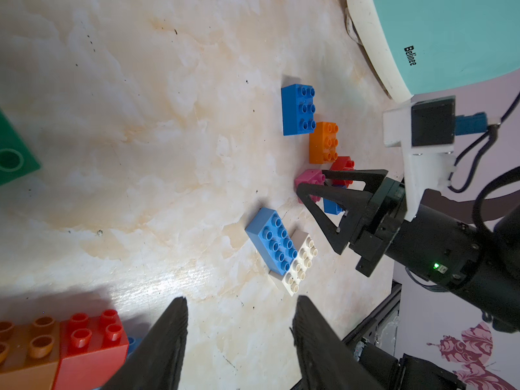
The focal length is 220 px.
How wide is the orange brick at (324,142), for grasping purposes, in meters?

0.04 meters

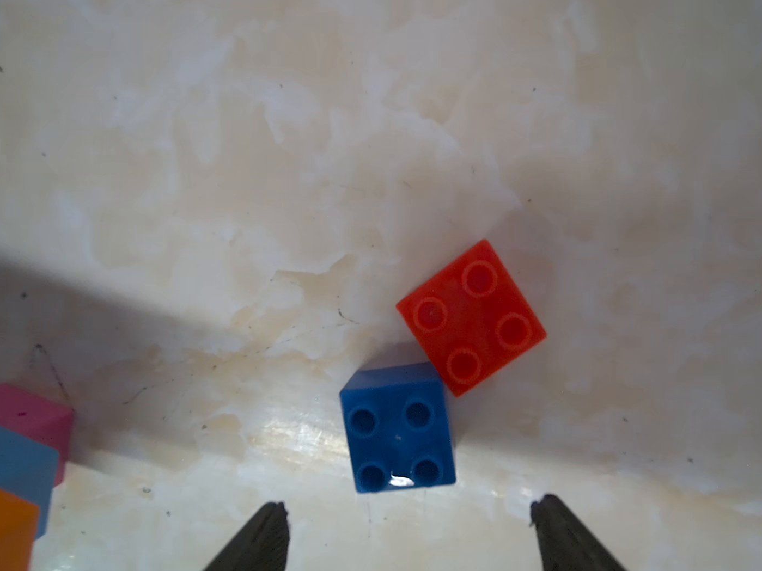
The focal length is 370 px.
How wide is the small red lego brick at (469,317), for grasping purposes, in meters?

0.03 meters

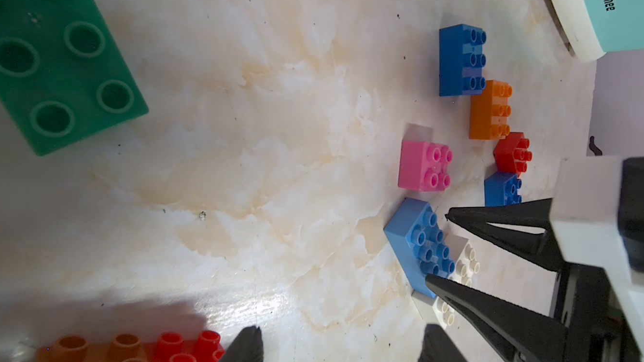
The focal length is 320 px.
How wide is the pink brick at (426,159), for grasping purposes, in meters?

0.03 meters

